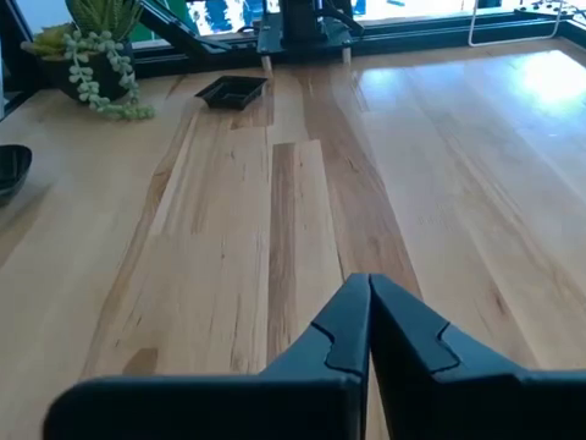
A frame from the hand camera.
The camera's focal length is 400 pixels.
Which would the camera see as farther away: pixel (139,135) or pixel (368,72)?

pixel (368,72)

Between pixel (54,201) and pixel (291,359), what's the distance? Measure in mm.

345mm

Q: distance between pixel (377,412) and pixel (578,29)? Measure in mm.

576mm

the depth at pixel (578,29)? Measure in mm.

491mm

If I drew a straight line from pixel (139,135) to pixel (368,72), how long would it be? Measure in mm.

276mm

